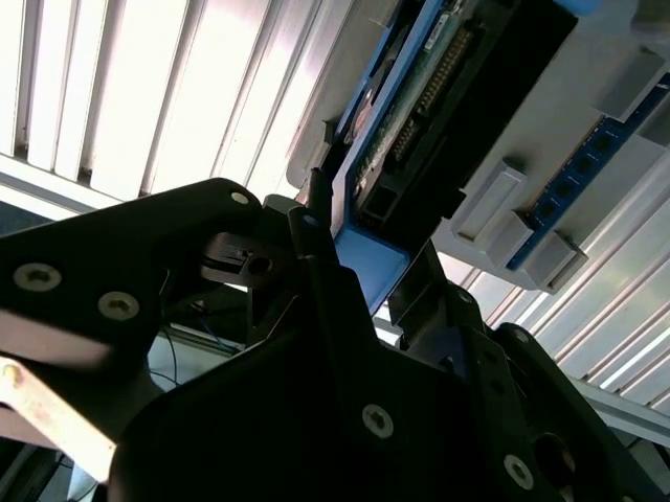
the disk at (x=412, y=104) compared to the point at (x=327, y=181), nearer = the disk at (x=412, y=104)
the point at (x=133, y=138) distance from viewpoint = 26 centimeters
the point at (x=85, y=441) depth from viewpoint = 6 centimeters
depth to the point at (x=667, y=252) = 30 centimeters
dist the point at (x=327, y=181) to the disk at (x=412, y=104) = 4 centimeters
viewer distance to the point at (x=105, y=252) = 7 centimeters
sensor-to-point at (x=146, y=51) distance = 23 centimeters
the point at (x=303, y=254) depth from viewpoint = 10 centimeters
